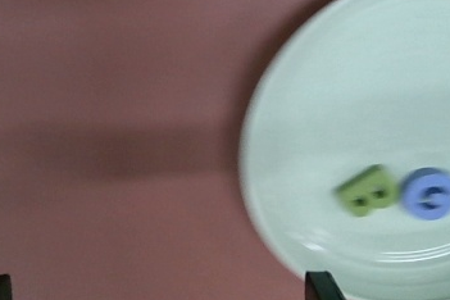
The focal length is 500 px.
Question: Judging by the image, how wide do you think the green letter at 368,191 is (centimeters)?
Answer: approx. 2.3 centimeters

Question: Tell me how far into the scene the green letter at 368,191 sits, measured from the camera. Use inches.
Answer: approx. 11.1 inches

